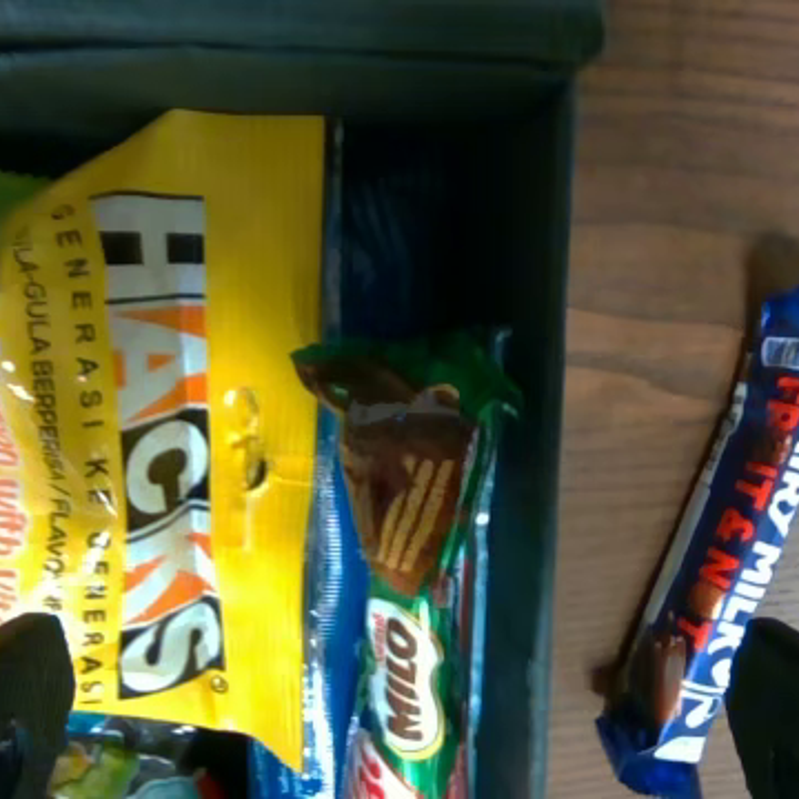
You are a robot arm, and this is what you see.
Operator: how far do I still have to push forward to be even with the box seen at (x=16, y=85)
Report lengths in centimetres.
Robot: Approximately 3.7 cm.
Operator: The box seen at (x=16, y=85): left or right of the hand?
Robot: Left.
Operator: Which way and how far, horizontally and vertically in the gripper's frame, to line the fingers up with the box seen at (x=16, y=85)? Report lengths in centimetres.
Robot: Move 5.1 cm left and 6.8 cm up.
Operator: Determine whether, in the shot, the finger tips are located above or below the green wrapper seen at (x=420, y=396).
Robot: The finger tips appear below the green wrapper seen at (x=420, y=396) in the shot.
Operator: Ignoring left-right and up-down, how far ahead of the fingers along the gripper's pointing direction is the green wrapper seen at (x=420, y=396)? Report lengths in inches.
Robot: It's 1.4 in.
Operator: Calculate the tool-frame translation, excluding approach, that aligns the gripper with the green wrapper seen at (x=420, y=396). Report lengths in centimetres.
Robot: Go 0.5 cm right and 2.1 cm up.
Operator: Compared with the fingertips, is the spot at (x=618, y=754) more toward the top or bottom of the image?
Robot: The spot at (x=618, y=754) is closer to the bottom edge than the fingertips.
